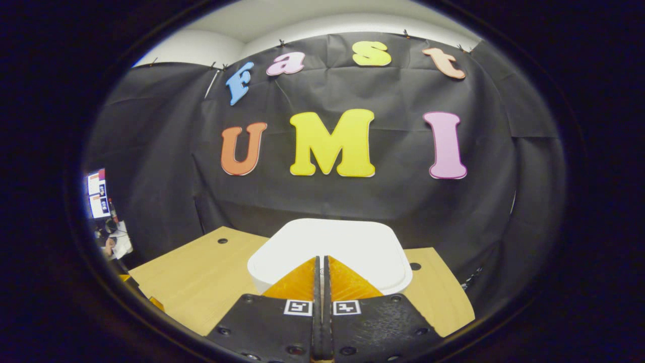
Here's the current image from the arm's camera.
Camera-wise, the spot at pixel (295, 193) or the spot at pixel (374, 128), which is closer?
spot at pixel (374, 128)
Distance of the spot at pixel (418, 208) from the lens, in inches? Digits only.
21.8
Estimate the real-world distance between the spot at pixel (295, 193) and the spot at pixel (224, 176). Measure in inches. Digits only.
17.9
